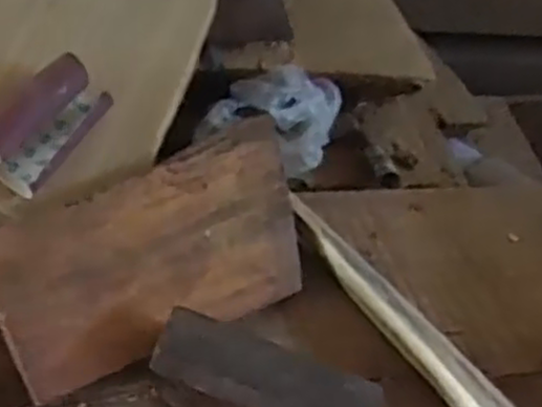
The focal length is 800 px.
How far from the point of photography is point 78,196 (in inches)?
21.35

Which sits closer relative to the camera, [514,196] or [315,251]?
[315,251]

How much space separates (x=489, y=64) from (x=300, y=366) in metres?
0.956

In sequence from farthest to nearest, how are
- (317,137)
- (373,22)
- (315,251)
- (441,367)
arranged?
(373,22), (317,137), (315,251), (441,367)

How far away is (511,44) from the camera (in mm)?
1338

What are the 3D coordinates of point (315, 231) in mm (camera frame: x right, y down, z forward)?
(32, 21, 618)

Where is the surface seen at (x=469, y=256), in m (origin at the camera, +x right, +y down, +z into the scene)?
(0.157, 0.043, 0.670)

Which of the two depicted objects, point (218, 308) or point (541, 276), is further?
point (541, 276)

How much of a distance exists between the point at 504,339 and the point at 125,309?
27.6 centimetres

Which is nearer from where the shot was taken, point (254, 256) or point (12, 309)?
point (12, 309)

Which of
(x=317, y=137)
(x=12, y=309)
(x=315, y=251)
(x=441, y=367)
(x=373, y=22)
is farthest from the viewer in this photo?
(x=373, y=22)

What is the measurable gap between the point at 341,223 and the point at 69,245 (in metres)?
0.245

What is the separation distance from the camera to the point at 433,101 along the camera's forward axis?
98.1cm

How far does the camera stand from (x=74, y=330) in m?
0.495

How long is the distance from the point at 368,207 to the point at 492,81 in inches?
29.34

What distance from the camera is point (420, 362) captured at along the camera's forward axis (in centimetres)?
55.2

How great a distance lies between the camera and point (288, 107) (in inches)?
26.31

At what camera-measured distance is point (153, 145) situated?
59.7cm

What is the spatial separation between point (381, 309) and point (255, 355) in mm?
118

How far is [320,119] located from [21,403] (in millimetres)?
344

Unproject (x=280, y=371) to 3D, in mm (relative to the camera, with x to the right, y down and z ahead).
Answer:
(6, 106, 501)

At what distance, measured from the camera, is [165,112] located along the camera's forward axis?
2.040 feet

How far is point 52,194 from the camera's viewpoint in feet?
1.760
